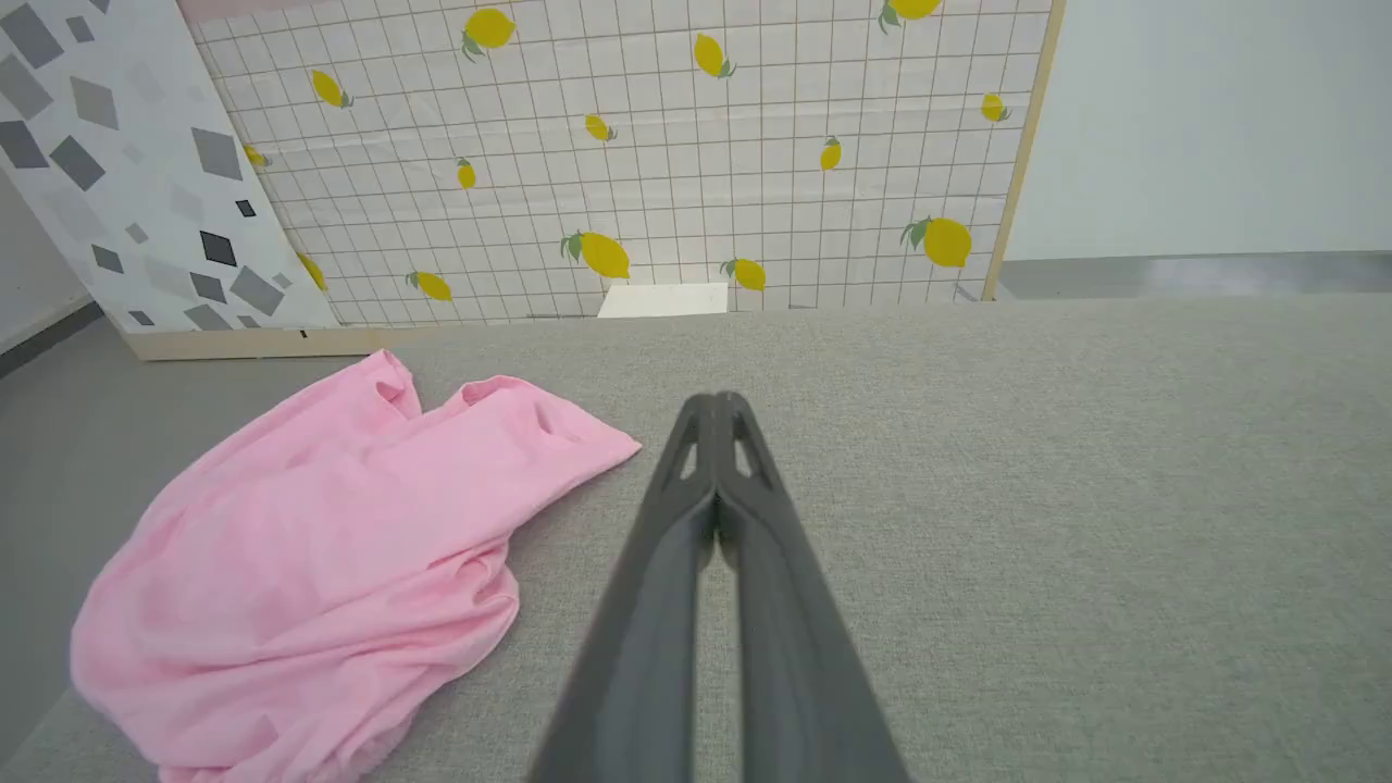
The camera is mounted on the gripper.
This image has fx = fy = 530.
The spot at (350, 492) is 0.04m above the table.
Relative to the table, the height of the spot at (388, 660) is 0.03m.
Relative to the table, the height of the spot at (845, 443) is 0.00m.
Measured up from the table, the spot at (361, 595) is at 0.04m.
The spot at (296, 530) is 0.04m above the table.
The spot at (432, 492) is 0.04m above the table.
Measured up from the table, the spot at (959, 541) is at 0.00m.
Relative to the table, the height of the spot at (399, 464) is 0.04m.
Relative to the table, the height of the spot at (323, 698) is 0.03m.
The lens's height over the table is 0.22m.
